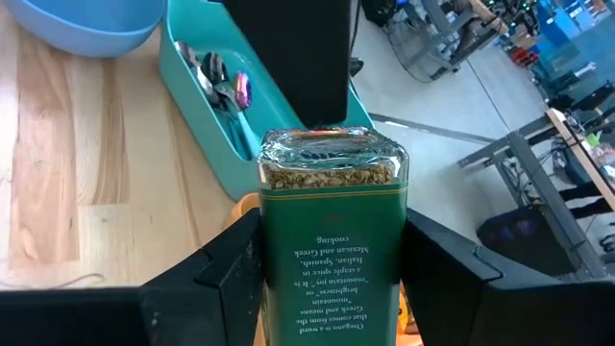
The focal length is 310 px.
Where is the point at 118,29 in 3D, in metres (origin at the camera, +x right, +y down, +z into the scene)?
(-0.223, -0.168, 0.369)

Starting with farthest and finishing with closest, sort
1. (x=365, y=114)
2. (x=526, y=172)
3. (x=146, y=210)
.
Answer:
(x=526, y=172) > (x=365, y=114) > (x=146, y=210)

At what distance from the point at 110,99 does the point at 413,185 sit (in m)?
2.184

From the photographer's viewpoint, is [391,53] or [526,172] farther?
[391,53]

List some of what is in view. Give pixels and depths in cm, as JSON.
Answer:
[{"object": "square herb jar", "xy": [332, 241], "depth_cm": 8.5}]

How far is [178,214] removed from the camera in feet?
1.074

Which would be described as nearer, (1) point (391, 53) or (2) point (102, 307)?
(2) point (102, 307)

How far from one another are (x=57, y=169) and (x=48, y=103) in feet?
0.238

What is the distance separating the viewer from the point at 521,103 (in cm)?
472.3

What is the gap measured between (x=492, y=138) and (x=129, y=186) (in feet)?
14.065

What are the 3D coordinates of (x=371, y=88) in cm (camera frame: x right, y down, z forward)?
(54.1, -67.2, 258.1)

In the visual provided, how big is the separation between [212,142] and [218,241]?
0.918 ft

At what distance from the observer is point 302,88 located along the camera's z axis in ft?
0.249

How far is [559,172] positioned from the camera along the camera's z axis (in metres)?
2.712

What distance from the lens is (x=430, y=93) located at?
130.63 inches

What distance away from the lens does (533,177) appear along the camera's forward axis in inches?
94.91

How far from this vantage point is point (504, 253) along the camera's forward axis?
7.826 ft

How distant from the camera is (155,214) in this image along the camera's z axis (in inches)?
12.33
